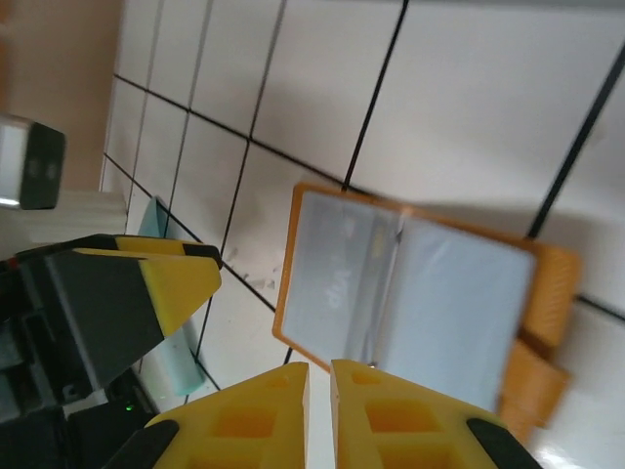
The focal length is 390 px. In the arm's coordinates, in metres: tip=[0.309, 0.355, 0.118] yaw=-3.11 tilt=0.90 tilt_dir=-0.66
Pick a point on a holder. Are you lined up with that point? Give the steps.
Holder: at (410, 294)
Where the gripper would land if it went straight down: (468, 331)
Offset right in the image: about -0.029 m
Offset up in the image: about 0.013 m
Image right, in the arm's axes = (cos(yaw), sin(yaw)) = (cos(-3.11), sin(-3.11)) = (-1.000, -0.032)
Image up, in the arm's axes = (-sin(yaw), cos(yaw)) = (0.032, -1.000)
Move = offset right * image right + offset up * image up = -0.029 * (-1.000, -0.032) + 0.013 * (0.032, -1.000) = (0.029, -0.012) m
Goal = tip + move = (0.309, 0.355) + (0.029, -0.012) = (0.338, 0.343) m
Length of the move = sqrt(0.029^2 + (-0.012)^2) = 0.031 m
Lined up (within 0.02 m)? 0.031 >= 0.02, so no
